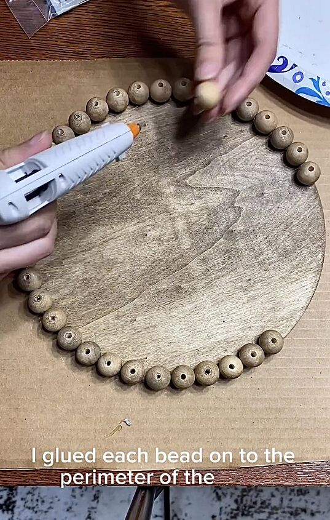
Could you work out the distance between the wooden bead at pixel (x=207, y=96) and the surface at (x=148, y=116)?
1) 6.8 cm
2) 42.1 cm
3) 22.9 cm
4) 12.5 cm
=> 1
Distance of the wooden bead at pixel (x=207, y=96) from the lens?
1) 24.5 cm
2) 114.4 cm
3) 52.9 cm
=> 3
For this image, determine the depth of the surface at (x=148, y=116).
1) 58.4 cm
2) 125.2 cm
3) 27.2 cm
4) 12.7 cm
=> 1
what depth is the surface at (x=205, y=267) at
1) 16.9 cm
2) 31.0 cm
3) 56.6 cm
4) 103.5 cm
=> 3
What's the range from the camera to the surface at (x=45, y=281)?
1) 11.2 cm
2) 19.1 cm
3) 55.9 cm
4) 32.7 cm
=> 3
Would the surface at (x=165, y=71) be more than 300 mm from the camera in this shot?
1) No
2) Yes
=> 2
